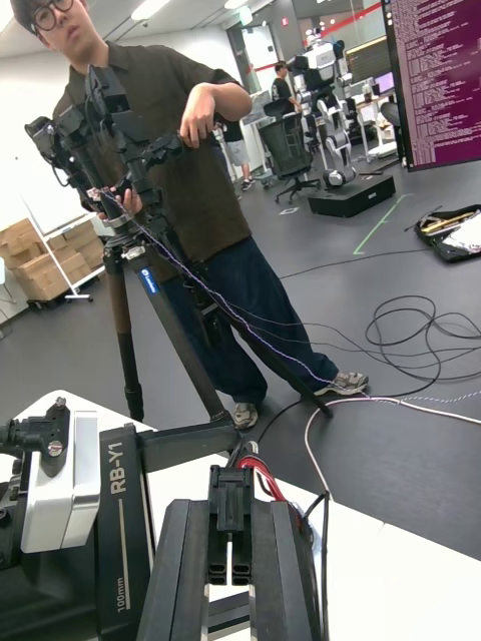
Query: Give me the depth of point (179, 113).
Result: 1.14 metres
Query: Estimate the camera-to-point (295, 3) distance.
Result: 5.05 metres
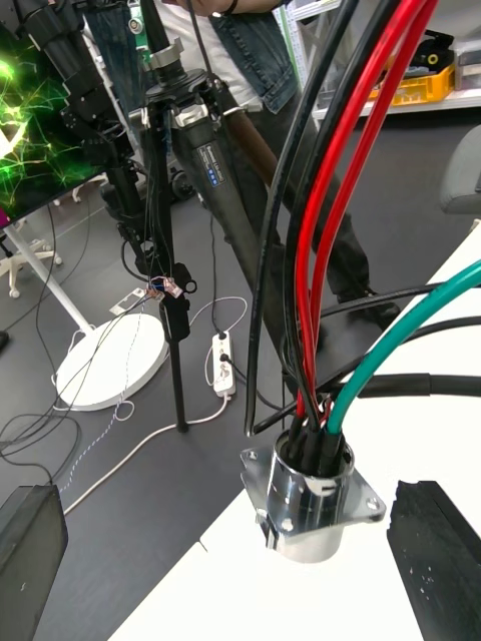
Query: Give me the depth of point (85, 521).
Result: 1.28 metres
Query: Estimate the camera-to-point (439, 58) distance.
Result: 2.19 metres
